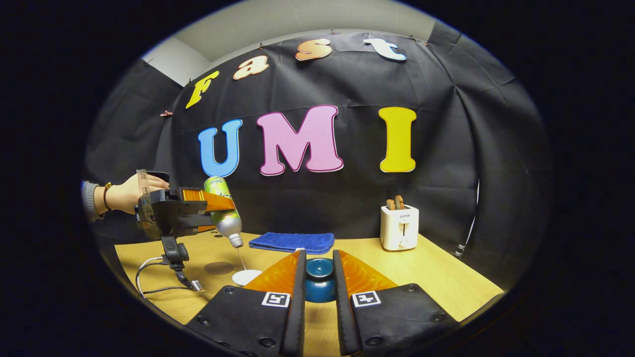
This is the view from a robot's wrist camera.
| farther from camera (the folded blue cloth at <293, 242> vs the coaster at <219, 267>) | the folded blue cloth |
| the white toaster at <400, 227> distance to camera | 0.456 metres |
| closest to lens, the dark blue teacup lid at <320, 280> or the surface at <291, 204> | the dark blue teacup lid at <320, 280> |
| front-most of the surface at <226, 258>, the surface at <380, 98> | the surface at <226, 258> |
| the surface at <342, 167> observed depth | 0.646 metres |
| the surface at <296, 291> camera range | 0.072 metres |
